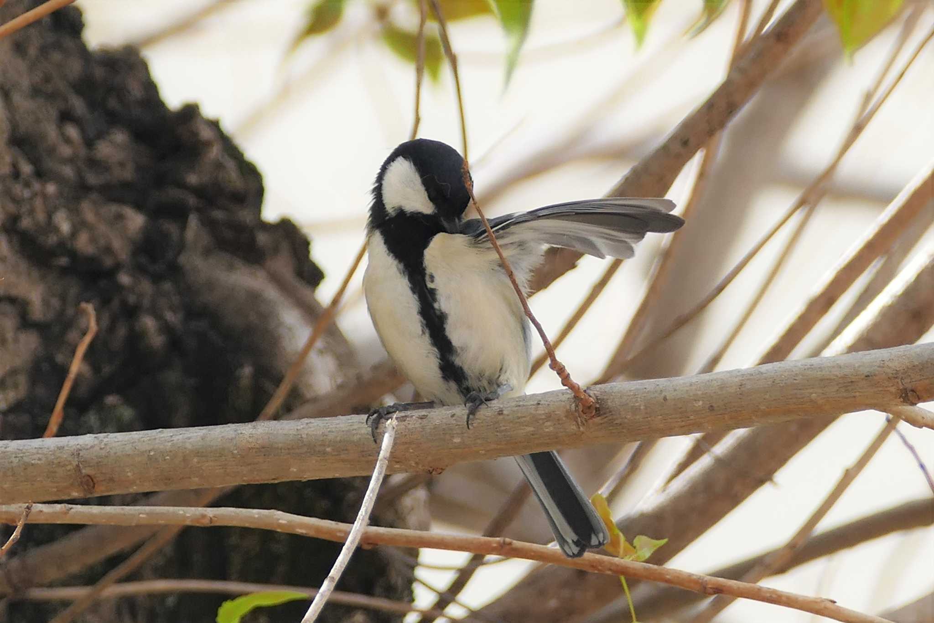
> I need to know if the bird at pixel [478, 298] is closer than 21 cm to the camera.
No.
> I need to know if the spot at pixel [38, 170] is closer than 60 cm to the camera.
Yes.
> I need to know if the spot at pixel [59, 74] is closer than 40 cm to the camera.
No.
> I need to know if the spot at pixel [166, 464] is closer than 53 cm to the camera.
Yes.
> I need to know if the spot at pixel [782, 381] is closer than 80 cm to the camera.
Yes.
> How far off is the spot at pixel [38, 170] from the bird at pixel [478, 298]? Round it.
Roughly 15 cm.
